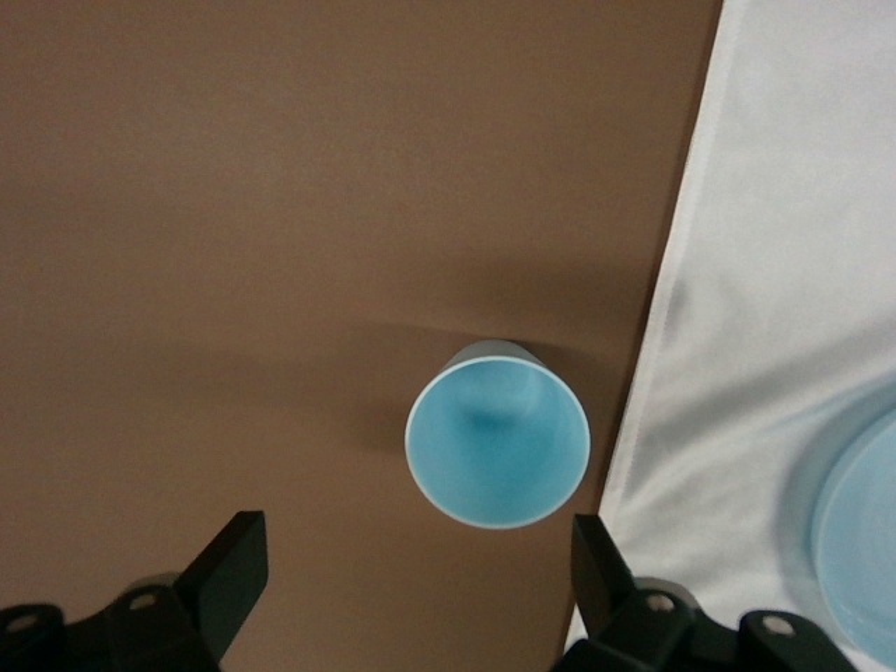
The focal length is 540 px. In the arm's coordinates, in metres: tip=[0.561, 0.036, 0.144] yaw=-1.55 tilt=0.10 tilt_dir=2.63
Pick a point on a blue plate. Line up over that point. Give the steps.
Blue plate: at (861, 548)
Where the gripper would land: (445, 413)
Error right in the image ≈ 0.240 m
Error up in the image ≈ -0.089 m
Image right, in the arm's axes = (cos(yaw), sin(yaw)) = (cos(-1.55), sin(-1.55)) = (0.021, -1.000)
Image up, in the arm's axes = (-sin(yaw), cos(yaw)) = (1.000, 0.021)
Move = error right × image right + error up × image up = 0.240 × (0.021, -1.000) + (-0.089) × (1.000, 0.021) = (-0.084, -0.242) m
Goal = tip + move = (0.561, 0.036) + (-0.084, -0.242) = (0.477, -0.206) m
Length of the move = √((-0.084)² + (-0.242)²) = 0.256 m
Lined up before moving (within 0.02 m)? 0.256 ≥ 0.02, so no
